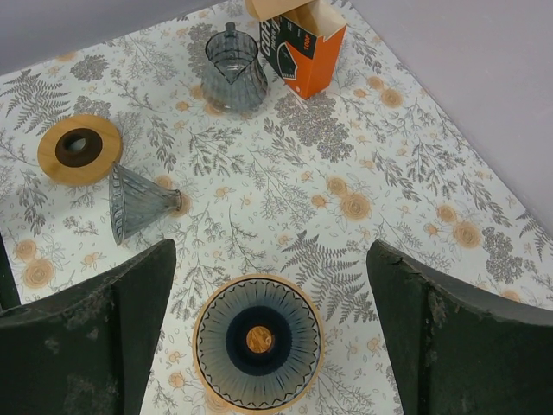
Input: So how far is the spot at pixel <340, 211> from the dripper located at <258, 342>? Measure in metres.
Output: 0.250
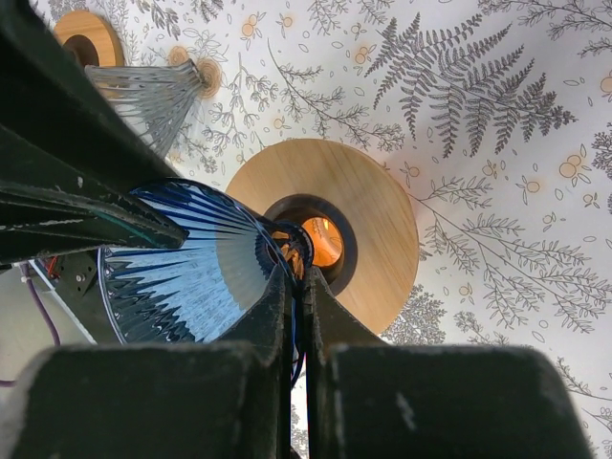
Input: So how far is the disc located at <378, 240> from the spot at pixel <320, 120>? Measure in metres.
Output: 0.184
